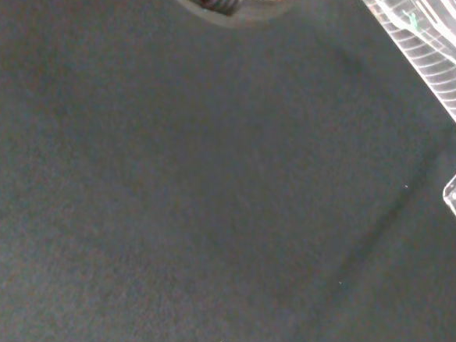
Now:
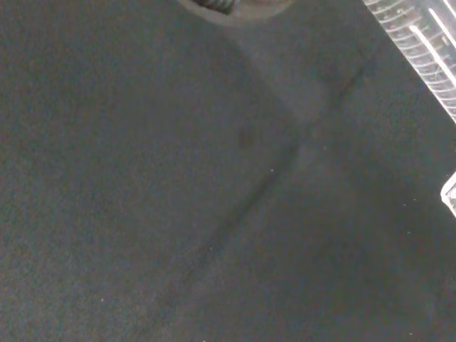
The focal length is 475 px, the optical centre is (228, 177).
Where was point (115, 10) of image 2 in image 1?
[208, 39]
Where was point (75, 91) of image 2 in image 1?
[176, 125]
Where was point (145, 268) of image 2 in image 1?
[267, 308]
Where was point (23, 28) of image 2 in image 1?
[123, 72]
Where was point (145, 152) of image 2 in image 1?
[253, 180]
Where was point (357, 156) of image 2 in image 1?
out of view
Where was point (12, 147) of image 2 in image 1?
[122, 187]
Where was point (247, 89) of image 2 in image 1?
[362, 98]
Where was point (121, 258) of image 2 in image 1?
[239, 297]
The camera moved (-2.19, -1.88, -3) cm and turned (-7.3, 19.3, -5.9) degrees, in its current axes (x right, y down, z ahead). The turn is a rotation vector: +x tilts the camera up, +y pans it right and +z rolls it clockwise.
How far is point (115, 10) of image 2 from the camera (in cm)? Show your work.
Match in image 1: (208, 39)
Lens distortion: small
With the camera's turn undone = (208, 39) rotated by (7.3, -19.3, 5.9) degrees = (54, -53)
Parallax in y = -53 - 10 = -63 px
Pixels from centre = -53 - 177 = -230 px
Depth = (focal length · move down - pixels from centre · move ahead) / parallax = (475 · (-1.88) - (-230) · (-3)) / (-63) = (-893 - 690) / (-63) = -1583 / (-63) = 25.1 cm
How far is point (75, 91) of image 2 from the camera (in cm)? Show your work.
Match in image 1: (176, 125)
Lens distortion: small
With the camera's turn undone = (176, 125) rotated by (7.3, -19.3, 5.9) degrees = (7, 39)
Parallax in x = 7 - 75 = -68 px
Pixels from centre = 7 - 228 = -221 px
Depth = (focal length · move right - pixels from centre · move ahead) / parallax = (475 · (-2.19) - (-221) · (-3)) / (-68) = (-1040.25 - 663) / (-68) = -1703.25 / (-68) = 25.0 cm
